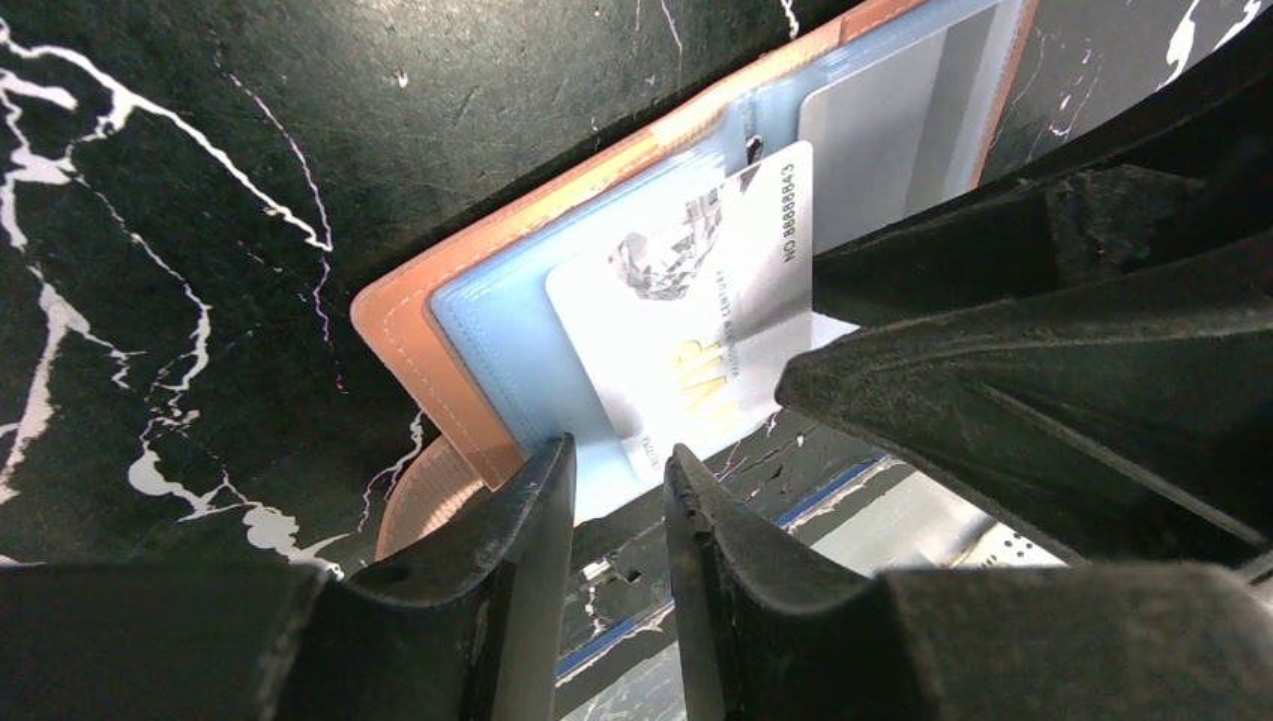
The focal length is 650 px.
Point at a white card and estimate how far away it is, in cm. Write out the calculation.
Location: (682, 304)
Edges: (589, 376), (810, 268)
Span in pixels = sqrt((810 - 589)**2 + (376 - 268)**2) = 246 px
True span ~ 5.5 cm
Distance = focal length * true span / span in pixels = 650 * 5.5 / 246 = 14.5 cm
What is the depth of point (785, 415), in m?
0.224
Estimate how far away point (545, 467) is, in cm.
11.8
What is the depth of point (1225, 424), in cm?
10.4
